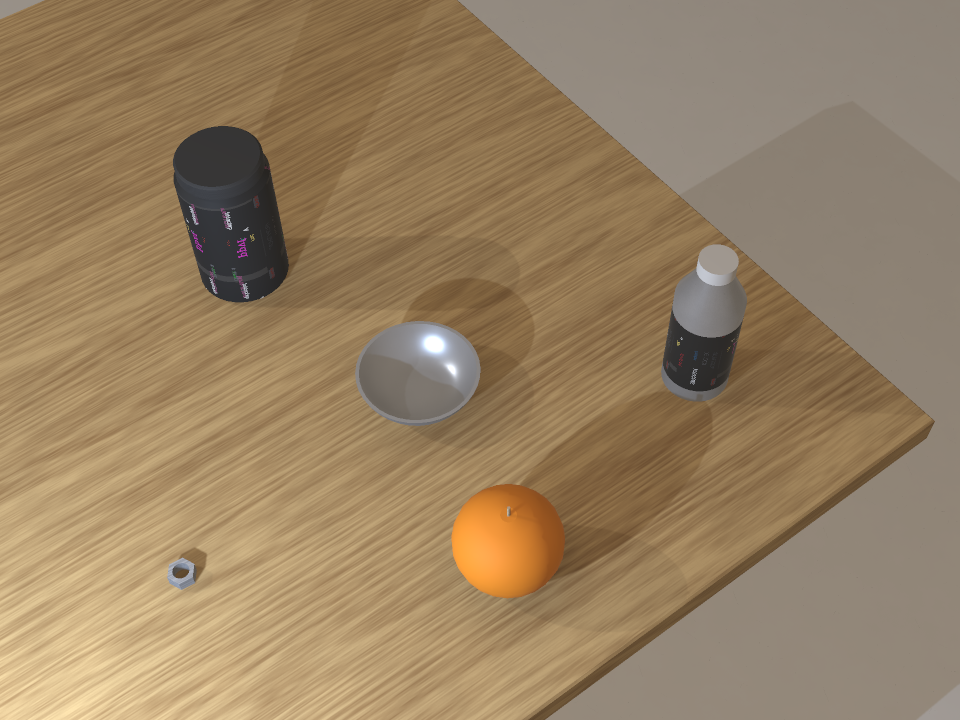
Could you work out the distance between the nut near (178, 567) and the bowl near (417, 373)? Use cm. Reply in plain English.
=> ~25 centimetres
From where this photo was taken, how far away is the bottle near (704, 326)? Use cm. Reply in plain English.
=> Its depth is about 101 centimetres.
Is pixel (448, 145) in front of the nut near (178, 567), as seen from the camera? Answer yes or no.
=> No.
Depth-wise, pixel (876, 59) or the bowl near (417, 373): which comes first? Reply in plain English.
=> The bowl near (417, 373) is in front.
What distance is pixel (245, 156) from the camera at? Use cm. Reply in plain English.
=> Pixel (245, 156) sits about 106 centimetres away.
Distance of the jar near (231, 213) from camera < 200 centimetres? Answer yes or no.
=> Yes.
